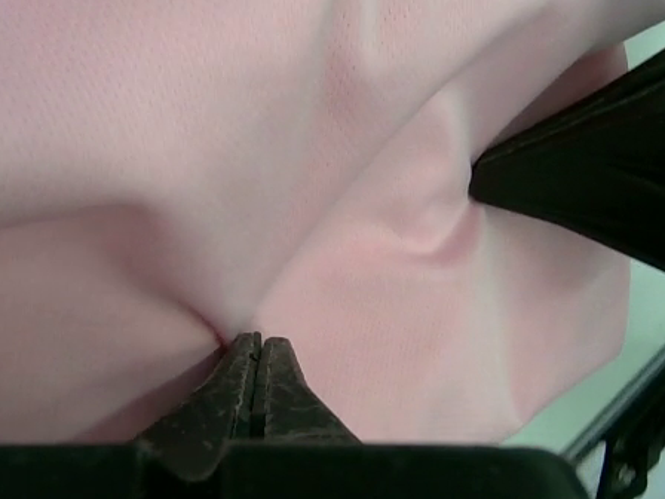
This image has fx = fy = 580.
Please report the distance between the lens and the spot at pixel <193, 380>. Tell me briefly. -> The spot at pixel <193, 380> is at a depth of 0.142 m.
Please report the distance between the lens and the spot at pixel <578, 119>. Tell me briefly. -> The spot at pixel <578, 119> is at a depth of 0.177 m.
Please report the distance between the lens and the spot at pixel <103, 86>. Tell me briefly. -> The spot at pixel <103, 86> is at a depth of 0.098 m.
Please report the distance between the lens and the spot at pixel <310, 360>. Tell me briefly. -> The spot at pixel <310, 360> is at a depth of 0.169 m.
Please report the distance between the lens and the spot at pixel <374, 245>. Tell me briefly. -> The spot at pixel <374, 245> is at a depth of 0.174 m.
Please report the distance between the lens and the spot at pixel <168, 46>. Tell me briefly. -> The spot at pixel <168, 46> is at a depth of 0.105 m.
